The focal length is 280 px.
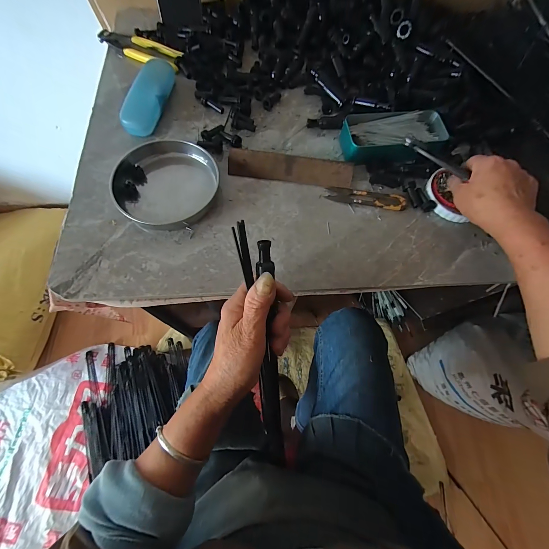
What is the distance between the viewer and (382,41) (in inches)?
19.60

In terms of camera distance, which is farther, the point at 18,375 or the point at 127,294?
the point at 18,375

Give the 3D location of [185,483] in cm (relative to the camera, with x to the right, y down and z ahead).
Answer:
(-8.6, 20.0, 26.4)

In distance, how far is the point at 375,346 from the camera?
520 mm

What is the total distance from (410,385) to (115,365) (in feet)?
3.633

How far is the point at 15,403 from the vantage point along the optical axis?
1.011 metres

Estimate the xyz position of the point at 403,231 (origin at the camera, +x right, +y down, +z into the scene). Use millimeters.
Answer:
(184, -62, 392)

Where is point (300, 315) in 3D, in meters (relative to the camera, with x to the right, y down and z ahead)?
(0.105, 0.165, 1.101)

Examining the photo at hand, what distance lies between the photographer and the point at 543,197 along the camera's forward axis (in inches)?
17.21

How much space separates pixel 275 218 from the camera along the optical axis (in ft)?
1.277

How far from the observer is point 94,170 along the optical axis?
0.401 metres

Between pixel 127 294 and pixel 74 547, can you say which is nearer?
pixel 74 547

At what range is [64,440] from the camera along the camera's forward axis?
963 mm

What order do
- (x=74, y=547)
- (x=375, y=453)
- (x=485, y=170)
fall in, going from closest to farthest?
(x=74, y=547)
(x=485, y=170)
(x=375, y=453)

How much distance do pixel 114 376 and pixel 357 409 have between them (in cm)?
91.2

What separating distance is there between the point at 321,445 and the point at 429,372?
2.358 ft

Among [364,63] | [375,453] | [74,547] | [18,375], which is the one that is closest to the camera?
[74,547]

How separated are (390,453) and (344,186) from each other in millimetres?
416

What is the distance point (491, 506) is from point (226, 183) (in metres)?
1.366

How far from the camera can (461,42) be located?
547mm

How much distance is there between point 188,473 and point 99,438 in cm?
91.1

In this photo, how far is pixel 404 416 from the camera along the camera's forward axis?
1040mm

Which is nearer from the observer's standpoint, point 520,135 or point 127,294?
point 127,294
